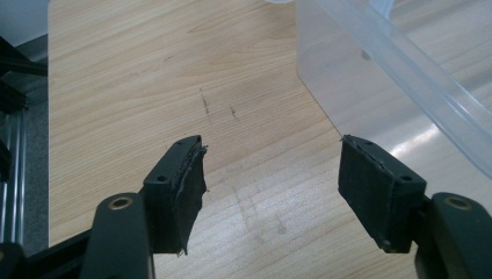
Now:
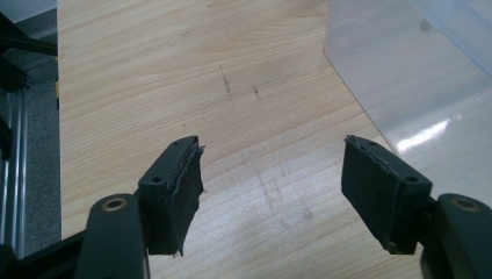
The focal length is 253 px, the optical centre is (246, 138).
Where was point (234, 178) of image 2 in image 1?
[213, 196]
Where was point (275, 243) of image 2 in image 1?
[251, 258]
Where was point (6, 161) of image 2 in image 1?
[5, 182]
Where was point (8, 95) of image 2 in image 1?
[7, 117]
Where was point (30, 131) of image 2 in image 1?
[29, 152]
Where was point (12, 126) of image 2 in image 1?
[10, 147]
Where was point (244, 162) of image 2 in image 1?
[222, 180]
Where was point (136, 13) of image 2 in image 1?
[122, 40]
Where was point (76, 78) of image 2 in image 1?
[64, 104]
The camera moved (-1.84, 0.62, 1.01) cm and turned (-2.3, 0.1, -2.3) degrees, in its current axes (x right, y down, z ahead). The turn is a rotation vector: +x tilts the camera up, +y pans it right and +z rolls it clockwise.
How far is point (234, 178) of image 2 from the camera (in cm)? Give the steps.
Match in image 1: (213, 196)
Lens distortion: small
With the camera's turn undone = (213, 196) rotated by (2.3, -0.1, 2.3) degrees = (211, 184)
Disparity in x = 211 - 234 = -23 px
Pixels from centre = 211 - 246 = -35 px
Depth = (focal length * move right - pixels from centre * move ahead) / disparity = (253 * (-1.84) - (-35) * 1.01) / (-23) = (-465.52 - (-35.35)) / (-23) = -430.17 / (-23) = 18.7 cm
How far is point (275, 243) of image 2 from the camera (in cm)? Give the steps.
Match in image 1: (251, 258)
Lens distortion: small
With the camera's turn undone = (251, 258) rotated by (2.3, -0.1, 2.3) degrees = (246, 246)
Disparity in x = 246 - 275 = -29 px
Pixels from centre = 246 - 246 = 0 px
Depth = (focal length * move right - pixels from centre * move ahead) / disparity = (253 * (-1.84) - 0 * 1.01) / (-29) = (-465.52 - 0) / (-29) = -465.52 / (-29) = 16.1 cm
